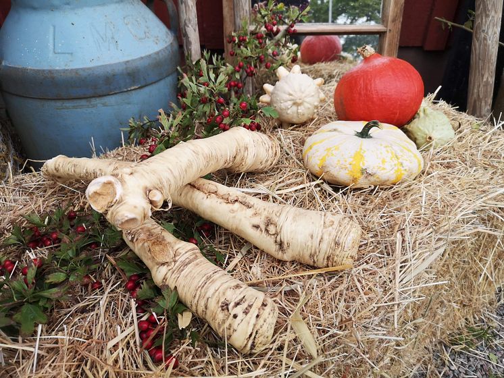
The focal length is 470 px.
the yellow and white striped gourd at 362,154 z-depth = 22 inches
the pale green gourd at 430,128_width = 3 inches
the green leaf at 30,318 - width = 1 inch
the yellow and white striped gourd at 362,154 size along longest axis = 6 inches
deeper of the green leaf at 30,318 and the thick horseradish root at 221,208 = The thick horseradish root
